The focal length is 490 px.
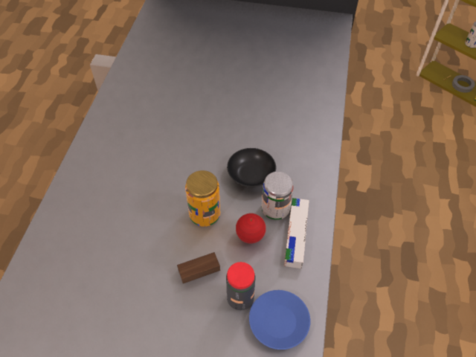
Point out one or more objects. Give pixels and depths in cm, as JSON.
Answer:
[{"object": "jar", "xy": [277, 195], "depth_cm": 129.1}, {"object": "box", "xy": [297, 233], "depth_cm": 131.7}]

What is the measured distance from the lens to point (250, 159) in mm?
1505

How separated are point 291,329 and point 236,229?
293 millimetres

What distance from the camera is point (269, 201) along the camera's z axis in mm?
1317

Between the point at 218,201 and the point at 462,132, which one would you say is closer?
the point at 218,201

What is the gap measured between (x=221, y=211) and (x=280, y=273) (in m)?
0.249

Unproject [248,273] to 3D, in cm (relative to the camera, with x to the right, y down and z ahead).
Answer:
(2.5, 22.0, 113.6)

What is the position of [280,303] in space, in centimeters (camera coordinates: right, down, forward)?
(10.8, 31.6, 123.3)

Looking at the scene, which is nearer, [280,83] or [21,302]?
[21,302]

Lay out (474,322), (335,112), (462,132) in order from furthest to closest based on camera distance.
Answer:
(462,132) > (474,322) > (335,112)

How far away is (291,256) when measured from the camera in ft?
4.187

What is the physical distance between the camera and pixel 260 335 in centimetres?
117.5

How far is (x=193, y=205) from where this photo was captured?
129.5cm

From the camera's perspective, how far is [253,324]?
1.189 meters

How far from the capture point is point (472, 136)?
2497 millimetres

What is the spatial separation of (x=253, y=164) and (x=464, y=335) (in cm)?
112.1

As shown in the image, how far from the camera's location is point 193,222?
136.8cm

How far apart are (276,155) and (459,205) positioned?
3.822ft
